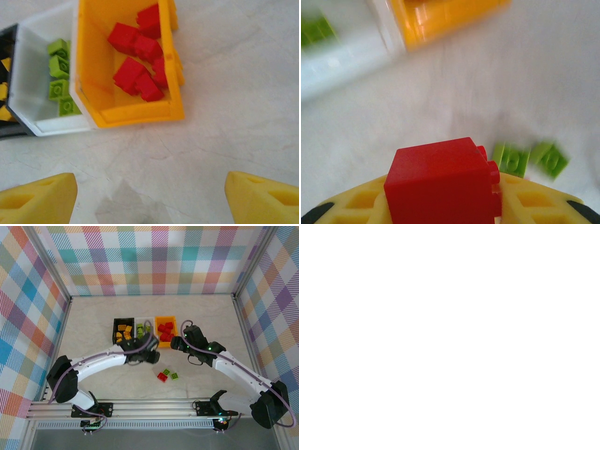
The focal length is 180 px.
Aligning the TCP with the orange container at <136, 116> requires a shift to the left.
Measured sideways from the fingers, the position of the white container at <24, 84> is 0.19 m left.
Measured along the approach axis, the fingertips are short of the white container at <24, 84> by 0.20 m.
